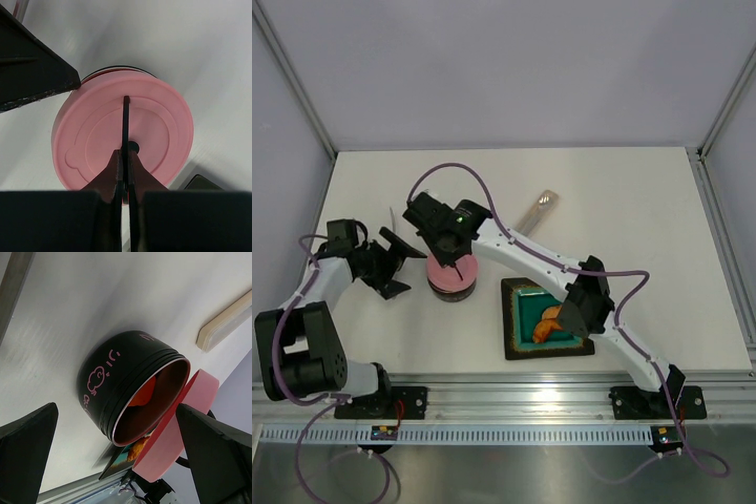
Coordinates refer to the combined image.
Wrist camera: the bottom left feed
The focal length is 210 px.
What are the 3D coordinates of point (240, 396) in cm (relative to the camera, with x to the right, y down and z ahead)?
(47.6, 7.6, 85.9)

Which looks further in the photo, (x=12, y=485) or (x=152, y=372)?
(x=152, y=372)

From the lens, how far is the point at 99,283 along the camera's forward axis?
0.17 meters

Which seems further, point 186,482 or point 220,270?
point 186,482

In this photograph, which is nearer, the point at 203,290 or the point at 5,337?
the point at 5,337

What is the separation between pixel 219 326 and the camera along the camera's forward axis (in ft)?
1.14

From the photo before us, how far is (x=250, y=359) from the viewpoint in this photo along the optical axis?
863 mm

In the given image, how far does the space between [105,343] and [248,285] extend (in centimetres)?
34.2

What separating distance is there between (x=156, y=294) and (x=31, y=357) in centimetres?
14.4

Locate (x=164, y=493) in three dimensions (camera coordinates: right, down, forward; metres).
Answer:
(0.113, 0.346, 0.606)

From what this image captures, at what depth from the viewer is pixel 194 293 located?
274 mm

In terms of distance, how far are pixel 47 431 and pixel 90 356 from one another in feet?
0.33

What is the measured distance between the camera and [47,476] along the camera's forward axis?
29.5 centimetres

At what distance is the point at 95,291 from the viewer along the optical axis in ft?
0.55

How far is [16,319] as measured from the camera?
13.6 centimetres

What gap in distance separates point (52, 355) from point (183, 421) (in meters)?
0.12

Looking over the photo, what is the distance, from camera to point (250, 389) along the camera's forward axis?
846mm
